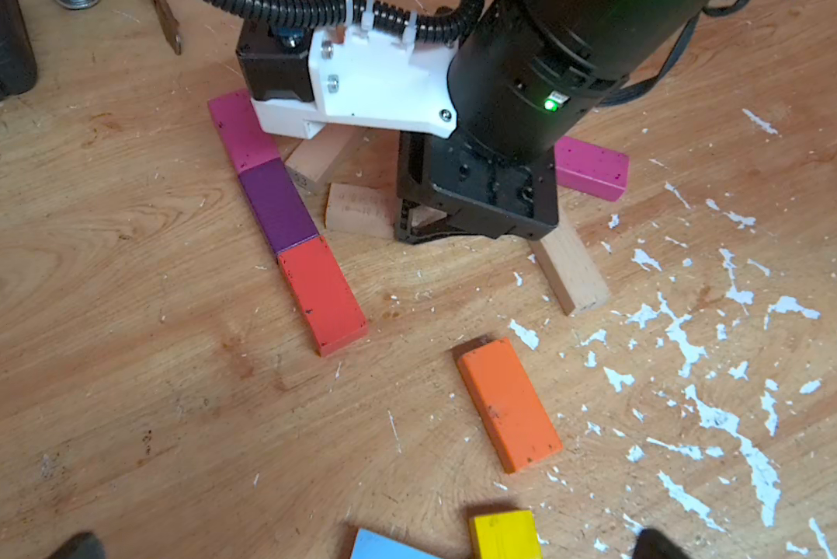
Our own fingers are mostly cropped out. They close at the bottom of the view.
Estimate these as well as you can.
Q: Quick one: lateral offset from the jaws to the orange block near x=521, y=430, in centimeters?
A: 8 centimeters right
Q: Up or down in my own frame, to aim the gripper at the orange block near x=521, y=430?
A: down
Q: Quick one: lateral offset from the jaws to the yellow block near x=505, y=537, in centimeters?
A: 7 centimeters right
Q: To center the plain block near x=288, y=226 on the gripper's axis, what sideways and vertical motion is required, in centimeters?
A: 5 centimeters left / 3 centimeters down
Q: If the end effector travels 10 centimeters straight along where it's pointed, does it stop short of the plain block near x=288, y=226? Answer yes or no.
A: yes
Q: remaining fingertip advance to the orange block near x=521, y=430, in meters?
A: approximately 0.14 meters
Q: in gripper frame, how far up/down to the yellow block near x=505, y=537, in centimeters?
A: 13 centimeters down
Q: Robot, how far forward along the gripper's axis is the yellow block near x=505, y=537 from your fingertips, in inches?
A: approximately 4 inches
